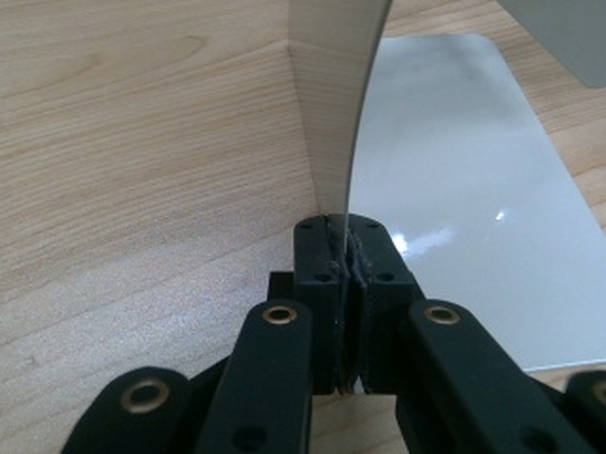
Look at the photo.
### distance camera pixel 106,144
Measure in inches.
5.4 inches

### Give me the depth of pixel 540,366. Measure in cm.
10.5 centimeters

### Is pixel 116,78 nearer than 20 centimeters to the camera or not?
yes

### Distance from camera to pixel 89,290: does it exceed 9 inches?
no

